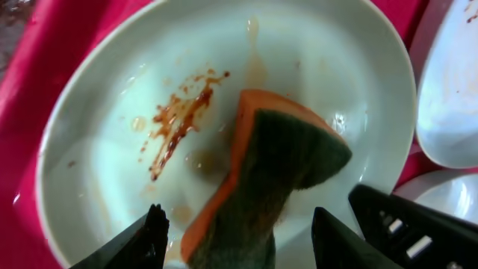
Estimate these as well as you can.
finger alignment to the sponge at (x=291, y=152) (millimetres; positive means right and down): (23, -21)
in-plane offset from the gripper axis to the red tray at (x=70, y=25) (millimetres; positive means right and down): (-57, -70)
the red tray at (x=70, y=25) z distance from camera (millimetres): 82
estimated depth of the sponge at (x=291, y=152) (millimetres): 101
